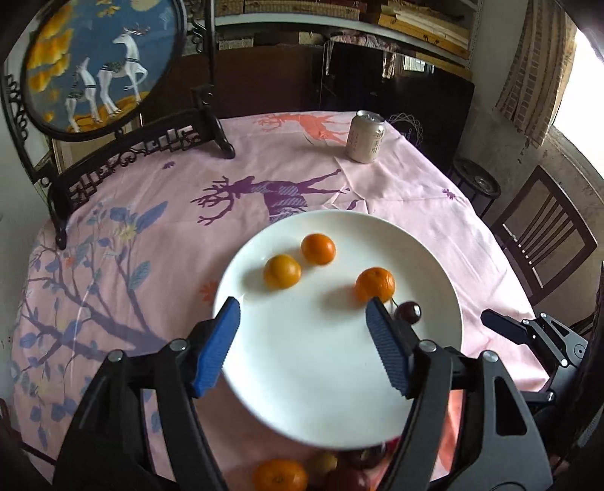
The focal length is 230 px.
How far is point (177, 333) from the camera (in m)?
0.20
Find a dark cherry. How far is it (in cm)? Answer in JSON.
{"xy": [408, 312], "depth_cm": 21.0}
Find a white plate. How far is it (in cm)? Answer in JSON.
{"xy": [302, 377], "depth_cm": 18.7}
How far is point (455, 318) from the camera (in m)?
0.20
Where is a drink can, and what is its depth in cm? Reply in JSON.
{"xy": [365, 136], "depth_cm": 37.3}
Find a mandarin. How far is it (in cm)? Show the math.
Pixel: (374, 284)
Edges: (354, 284), (395, 284)
Apparent size = 395 - 354 = 41 px
Actual size ~ 4.2 cm
Distance from the camera = focal length * actual size / apparent size = 230 * 4.2 / 41 = 23.6 cm
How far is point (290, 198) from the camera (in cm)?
33.2
